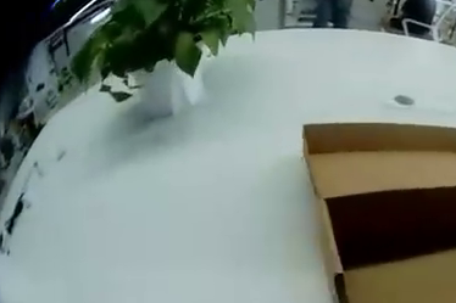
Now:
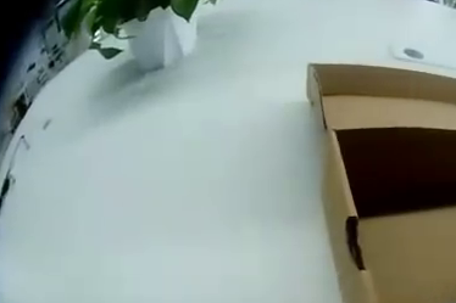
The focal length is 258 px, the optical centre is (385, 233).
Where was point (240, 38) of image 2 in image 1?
[243, 86]
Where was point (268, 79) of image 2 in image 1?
[269, 132]
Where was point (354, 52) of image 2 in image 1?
[347, 102]
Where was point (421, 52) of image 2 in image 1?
[412, 98]
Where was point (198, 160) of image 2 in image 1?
[207, 209]
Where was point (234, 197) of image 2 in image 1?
[240, 246]
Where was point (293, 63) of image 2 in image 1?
[291, 115]
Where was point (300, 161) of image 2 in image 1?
[297, 213]
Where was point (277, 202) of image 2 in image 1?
[277, 251]
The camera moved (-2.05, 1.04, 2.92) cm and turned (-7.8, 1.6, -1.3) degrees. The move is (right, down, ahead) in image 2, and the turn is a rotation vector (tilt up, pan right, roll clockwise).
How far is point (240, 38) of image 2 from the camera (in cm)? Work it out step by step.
Same point in image 1: (243, 86)
Lens distortion: too large to triangulate
Estimated depth ≈ 31.4 cm
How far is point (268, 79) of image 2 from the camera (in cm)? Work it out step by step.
Same point in image 1: (269, 132)
Lens distortion: too large to triangulate
Estimated depth ≈ 27.7 cm
